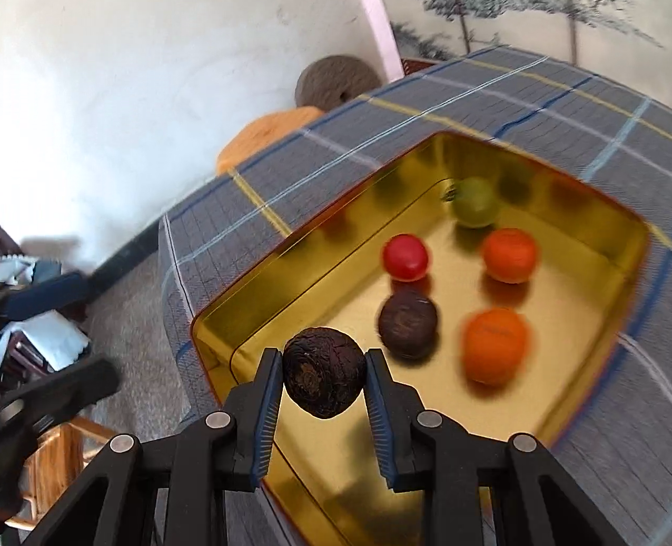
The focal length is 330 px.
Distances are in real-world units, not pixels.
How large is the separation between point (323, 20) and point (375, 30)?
30.4 cm

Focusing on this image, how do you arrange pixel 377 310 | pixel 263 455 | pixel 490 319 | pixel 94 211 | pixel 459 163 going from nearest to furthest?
pixel 263 455
pixel 490 319
pixel 377 310
pixel 459 163
pixel 94 211

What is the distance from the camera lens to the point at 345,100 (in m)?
1.457

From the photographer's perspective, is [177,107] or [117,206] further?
[117,206]

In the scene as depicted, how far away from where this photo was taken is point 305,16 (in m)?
1.197

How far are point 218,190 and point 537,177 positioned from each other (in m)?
0.346

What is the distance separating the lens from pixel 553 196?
0.178 metres

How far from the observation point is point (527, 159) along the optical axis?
0.178 meters

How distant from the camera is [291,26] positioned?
120.7 cm

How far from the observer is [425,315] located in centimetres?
16.5

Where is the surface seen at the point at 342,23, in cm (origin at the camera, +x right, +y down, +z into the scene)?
(4.9, -126.1, 128.9)

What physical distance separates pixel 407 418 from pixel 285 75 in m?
1.647

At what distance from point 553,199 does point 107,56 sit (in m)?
1.617

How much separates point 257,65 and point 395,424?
161.4 cm

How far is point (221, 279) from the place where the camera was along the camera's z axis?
26.9 cm

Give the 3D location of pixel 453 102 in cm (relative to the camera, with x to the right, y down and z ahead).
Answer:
(14.9, -21.2, 34.7)

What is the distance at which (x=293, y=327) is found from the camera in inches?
8.45

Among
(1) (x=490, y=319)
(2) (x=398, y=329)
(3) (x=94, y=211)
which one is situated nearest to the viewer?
(1) (x=490, y=319)

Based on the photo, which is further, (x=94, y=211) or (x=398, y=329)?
(x=94, y=211)

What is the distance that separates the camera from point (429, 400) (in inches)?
6.23

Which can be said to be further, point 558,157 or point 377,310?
point 558,157

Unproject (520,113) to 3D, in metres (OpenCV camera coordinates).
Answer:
(0.213, -0.183, 0.297)

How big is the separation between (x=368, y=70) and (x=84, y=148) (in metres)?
1.447
